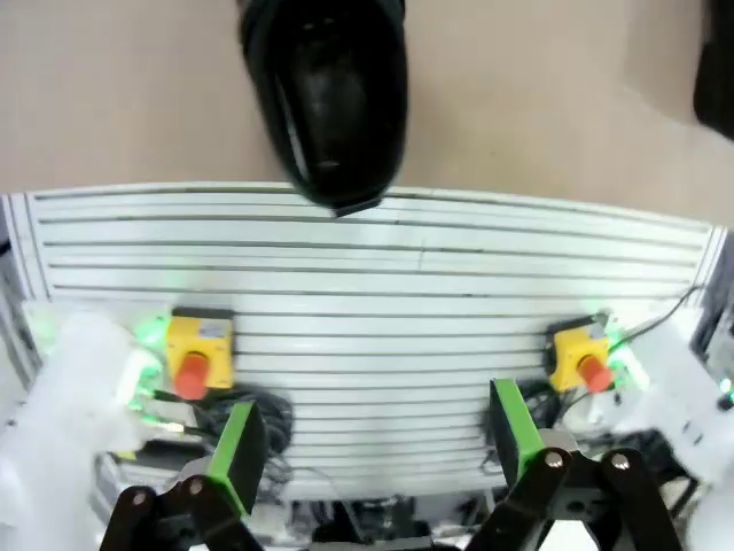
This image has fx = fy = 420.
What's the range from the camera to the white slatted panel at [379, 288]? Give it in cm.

Roughly 48.4 centimeters.

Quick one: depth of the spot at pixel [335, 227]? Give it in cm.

Roughly 44.0 centimeters.

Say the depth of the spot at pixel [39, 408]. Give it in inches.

Roughly 12.3 inches.

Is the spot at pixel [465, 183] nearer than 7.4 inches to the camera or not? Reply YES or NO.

NO.

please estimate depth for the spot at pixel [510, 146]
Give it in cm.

Roughly 27.8 centimeters.

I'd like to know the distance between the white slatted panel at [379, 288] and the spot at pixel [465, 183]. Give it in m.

Roughly 0.219 meters.

